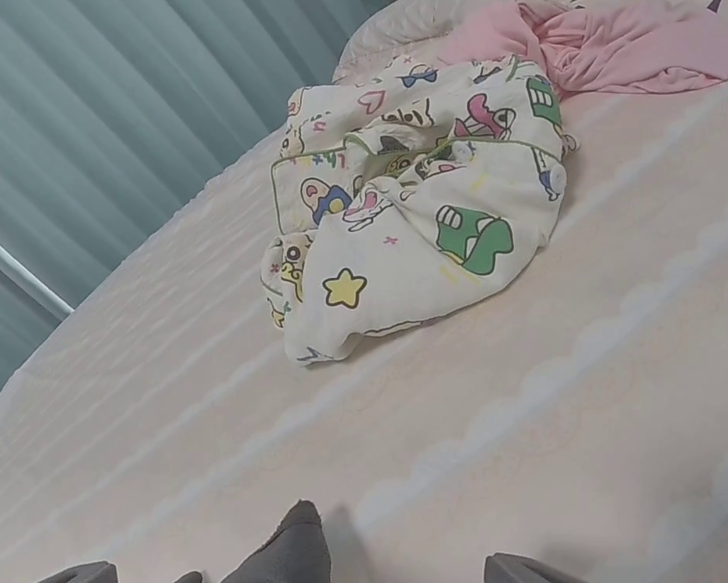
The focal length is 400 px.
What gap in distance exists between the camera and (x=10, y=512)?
0.340m

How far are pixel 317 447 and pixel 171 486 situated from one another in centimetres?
12.1

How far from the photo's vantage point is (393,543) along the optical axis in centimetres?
14.1

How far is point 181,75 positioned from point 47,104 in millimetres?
481

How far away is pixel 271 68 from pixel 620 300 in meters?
1.482

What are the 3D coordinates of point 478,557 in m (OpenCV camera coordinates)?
(0.044, 0.091, 0.123)

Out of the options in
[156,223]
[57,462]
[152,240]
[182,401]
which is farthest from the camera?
[156,223]

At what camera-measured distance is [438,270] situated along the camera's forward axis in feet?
0.700

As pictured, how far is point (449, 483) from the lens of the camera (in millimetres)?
151

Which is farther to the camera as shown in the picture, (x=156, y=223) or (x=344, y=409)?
(x=156, y=223)

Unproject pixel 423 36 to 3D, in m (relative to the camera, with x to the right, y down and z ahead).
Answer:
(0.126, -0.487, 0.735)

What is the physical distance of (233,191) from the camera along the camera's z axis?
2.576 feet

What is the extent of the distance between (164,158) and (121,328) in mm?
972

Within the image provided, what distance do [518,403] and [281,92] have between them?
4.904ft

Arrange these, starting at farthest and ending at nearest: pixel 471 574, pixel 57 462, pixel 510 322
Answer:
1. pixel 57 462
2. pixel 510 322
3. pixel 471 574

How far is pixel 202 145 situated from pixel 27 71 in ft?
2.235

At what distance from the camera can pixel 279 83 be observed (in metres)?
1.378

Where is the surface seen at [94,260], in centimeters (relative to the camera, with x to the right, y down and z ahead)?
(-102.7, -15.5, 135.3)

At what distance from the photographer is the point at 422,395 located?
191mm

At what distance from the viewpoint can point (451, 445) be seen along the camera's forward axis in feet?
0.536

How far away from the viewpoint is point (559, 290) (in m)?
0.197

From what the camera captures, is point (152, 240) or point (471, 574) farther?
point (152, 240)
